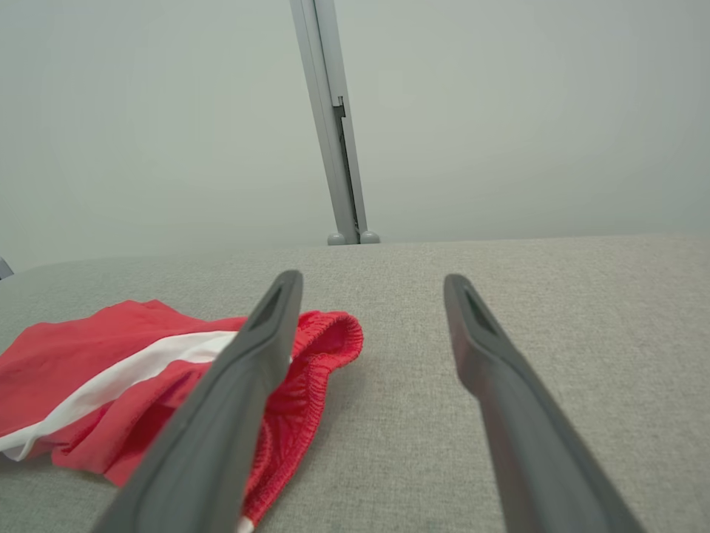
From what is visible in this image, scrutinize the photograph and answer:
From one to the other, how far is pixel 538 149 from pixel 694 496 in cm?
53.6

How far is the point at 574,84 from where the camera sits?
0.514 meters

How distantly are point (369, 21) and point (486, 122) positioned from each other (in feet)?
0.782

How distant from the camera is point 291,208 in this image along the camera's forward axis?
73.7 cm

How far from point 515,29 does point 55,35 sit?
787mm

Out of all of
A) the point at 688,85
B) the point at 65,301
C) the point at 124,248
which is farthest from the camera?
the point at 124,248

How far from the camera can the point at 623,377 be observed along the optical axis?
0.217 metres

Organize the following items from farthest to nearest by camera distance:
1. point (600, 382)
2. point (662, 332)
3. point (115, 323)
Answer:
point (115, 323), point (662, 332), point (600, 382)

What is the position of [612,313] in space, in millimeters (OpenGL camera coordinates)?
(199, -36, -266)

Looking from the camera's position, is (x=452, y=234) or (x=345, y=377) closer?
(x=345, y=377)

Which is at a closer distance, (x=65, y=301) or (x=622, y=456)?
(x=622, y=456)

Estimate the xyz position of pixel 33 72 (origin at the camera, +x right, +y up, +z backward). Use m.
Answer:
(-0.615, 0.371, -0.683)

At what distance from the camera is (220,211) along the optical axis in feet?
2.539

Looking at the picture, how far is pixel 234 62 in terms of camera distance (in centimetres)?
60.6

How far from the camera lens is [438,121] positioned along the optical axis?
0.587 meters

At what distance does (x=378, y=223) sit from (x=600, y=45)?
452 millimetres

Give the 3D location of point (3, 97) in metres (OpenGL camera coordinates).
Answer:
(-0.713, 0.342, -0.723)

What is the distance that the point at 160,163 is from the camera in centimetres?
73.8

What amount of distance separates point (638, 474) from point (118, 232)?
0.997m

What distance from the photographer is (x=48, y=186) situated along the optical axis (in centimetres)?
82.5

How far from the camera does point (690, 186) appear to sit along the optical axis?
0.548 meters

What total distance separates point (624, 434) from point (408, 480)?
0.123 m

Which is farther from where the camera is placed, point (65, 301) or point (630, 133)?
point (630, 133)
